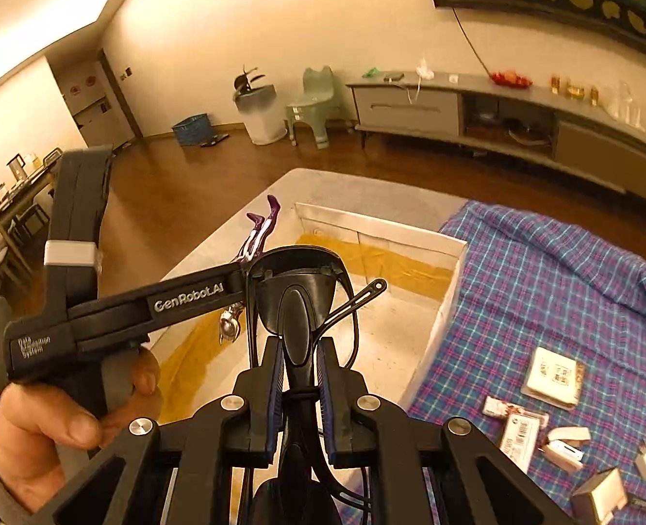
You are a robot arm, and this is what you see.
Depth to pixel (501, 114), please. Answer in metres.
1.251
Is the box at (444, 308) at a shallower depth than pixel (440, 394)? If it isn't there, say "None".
Yes
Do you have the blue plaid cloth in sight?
Yes
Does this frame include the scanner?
No
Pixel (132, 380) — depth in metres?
0.124
